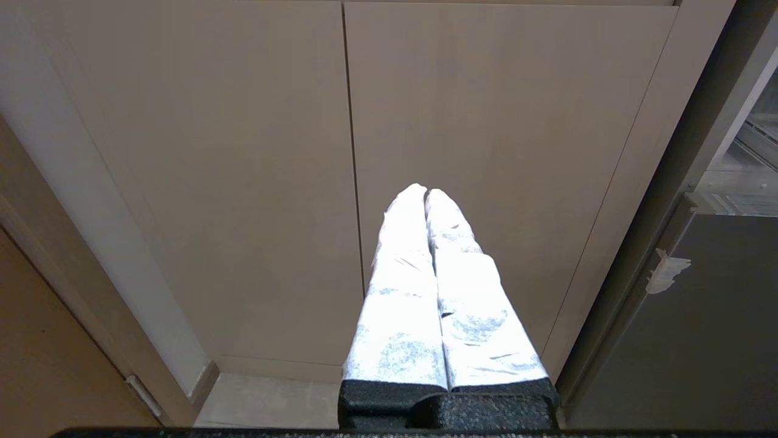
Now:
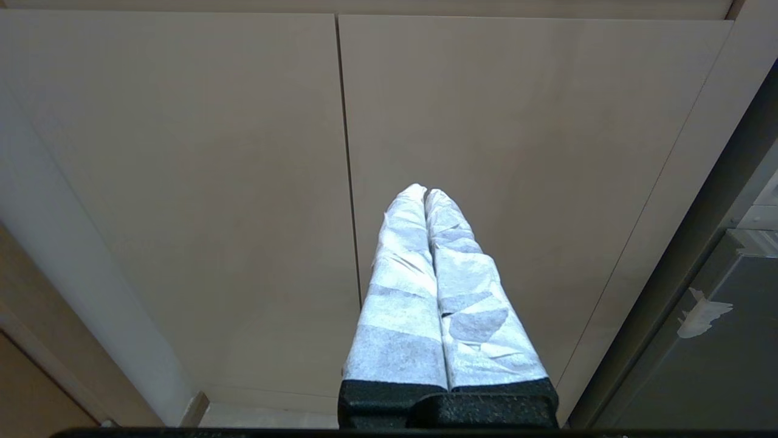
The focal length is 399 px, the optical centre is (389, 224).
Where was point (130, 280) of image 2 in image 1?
[152, 251]
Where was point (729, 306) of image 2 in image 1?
[688, 262]
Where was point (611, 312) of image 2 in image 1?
[589, 276]
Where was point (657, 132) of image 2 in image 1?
[620, 106]
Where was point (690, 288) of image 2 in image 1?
[657, 249]
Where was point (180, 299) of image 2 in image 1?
[196, 269]
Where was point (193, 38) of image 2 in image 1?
[219, 24]
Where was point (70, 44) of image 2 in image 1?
[111, 31]
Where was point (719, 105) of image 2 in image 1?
[671, 81]
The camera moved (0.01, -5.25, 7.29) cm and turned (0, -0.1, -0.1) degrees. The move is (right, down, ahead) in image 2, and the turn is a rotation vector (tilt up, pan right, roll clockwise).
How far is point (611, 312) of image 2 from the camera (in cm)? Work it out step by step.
Same point in image 1: (589, 276)
Lens distortion: small
With the camera's turn undone = (589, 276) rotated by (0, 0.1, 0.1) degrees = (590, 276)
Parallax in y = 276 - 312 = -36 px
Pixels from centre = 276 - 224 = 52 px
Depth = (focal length * move down - pixels from centre * move ahead) / parallax = (399 * (-5.25) - 52 * 7.29) / (-36) = (-2094.75 - 379.08) / (-36) = -2473.83 / (-36) = 68.7 cm
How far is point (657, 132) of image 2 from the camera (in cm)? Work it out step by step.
Same point in image 1: (620, 106)
Lens distortion: small
With the camera's turn undone = (620, 106) rotated by (0, 0.1, 0.1) degrees = (621, 106)
Parallax in x = 621 - 657 = -36 px
Pixels from centre = 621 - 389 = 232 px
Depth = (focal length * move right - pixels from centre * move ahead) / parallax = (399 * 0.01 - 232 * 7.29) / (-36) = (3.99 - 1691.28) / (-36) = -1687.29 / (-36) = 46.9 cm
